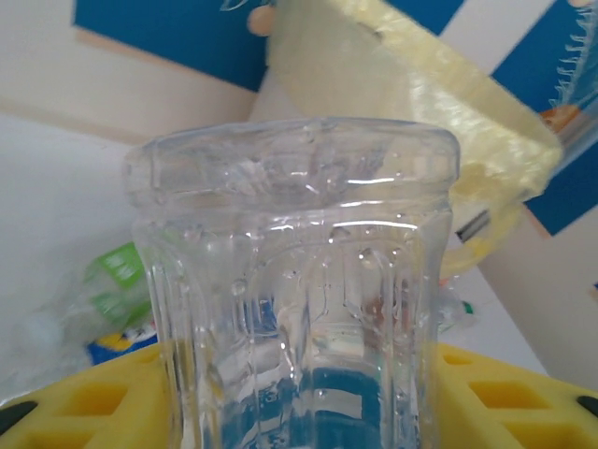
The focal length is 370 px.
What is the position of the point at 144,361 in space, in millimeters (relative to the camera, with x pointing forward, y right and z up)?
(80, -34, -30)

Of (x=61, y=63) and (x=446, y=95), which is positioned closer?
(x=446, y=95)

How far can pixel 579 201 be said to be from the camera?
67.9 cm

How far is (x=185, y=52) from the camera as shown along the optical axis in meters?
0.438

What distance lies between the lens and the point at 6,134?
40.8cm

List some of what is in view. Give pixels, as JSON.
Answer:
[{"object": "clear ribbed bottle", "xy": [299, 262]}]

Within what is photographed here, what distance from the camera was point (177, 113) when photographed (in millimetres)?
492

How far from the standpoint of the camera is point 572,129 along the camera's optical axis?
0.685 meters

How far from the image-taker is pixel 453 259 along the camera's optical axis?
298mm

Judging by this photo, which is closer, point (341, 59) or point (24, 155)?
point (341, 59)

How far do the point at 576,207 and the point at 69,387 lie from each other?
835mm

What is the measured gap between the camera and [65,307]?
318 millimetres

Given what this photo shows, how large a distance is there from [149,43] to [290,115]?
0.819ft

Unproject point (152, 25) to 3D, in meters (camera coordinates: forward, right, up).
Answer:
(0.408, -0.164, 0.222)

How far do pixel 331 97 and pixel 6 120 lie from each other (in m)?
0.403

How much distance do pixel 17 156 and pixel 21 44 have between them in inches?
4.73

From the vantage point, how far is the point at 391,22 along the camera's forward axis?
413 mm

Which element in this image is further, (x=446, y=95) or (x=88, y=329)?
(x=88, y=329)
